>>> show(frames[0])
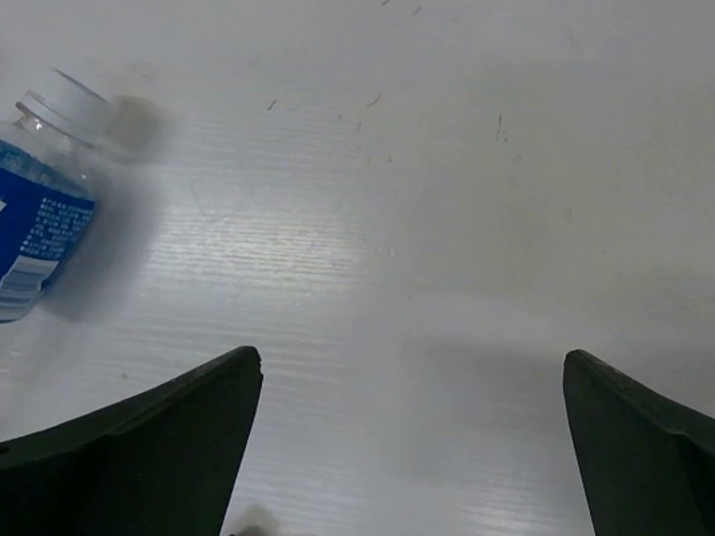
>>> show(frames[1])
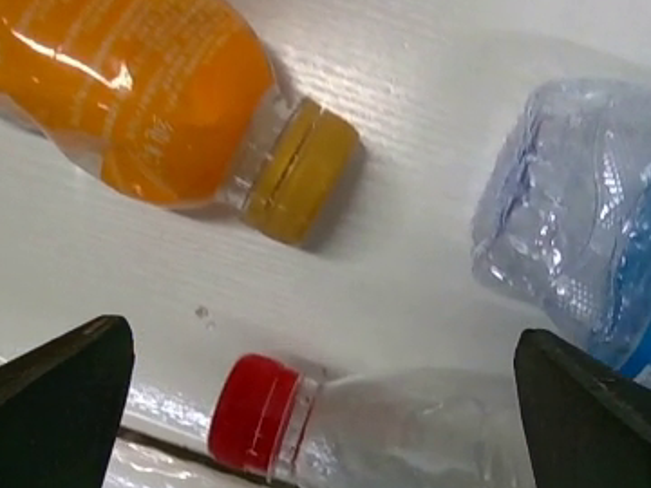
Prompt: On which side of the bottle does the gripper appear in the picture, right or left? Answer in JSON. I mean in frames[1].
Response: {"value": "right"}

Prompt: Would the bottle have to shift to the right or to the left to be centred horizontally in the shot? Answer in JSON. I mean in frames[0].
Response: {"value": "right"}

